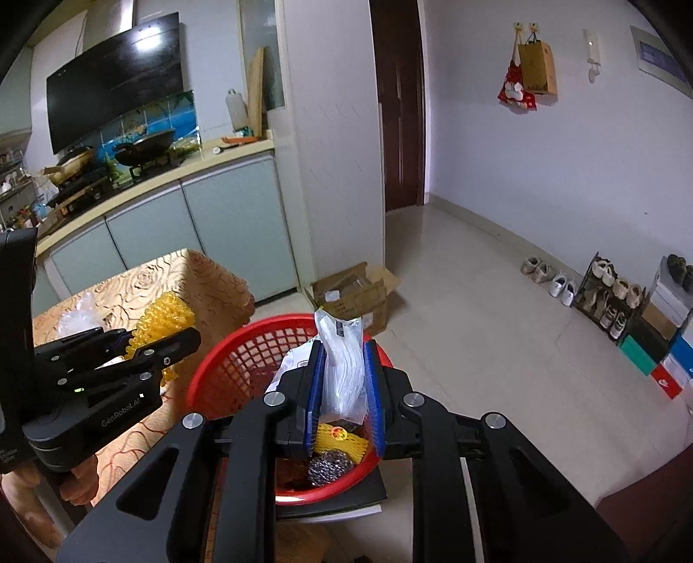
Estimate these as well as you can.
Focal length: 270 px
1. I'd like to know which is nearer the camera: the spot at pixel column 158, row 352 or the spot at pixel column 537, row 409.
The spot at pixel column 158, row 352
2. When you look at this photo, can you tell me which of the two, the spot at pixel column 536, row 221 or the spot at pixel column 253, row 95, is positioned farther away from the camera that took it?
The spot at pixel column 536, row 221
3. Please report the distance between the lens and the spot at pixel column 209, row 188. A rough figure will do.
Around 883 millimeters
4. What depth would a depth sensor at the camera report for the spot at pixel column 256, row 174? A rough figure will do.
Around 945 millimeters
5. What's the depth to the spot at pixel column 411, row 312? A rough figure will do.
Around 1209 millimeters
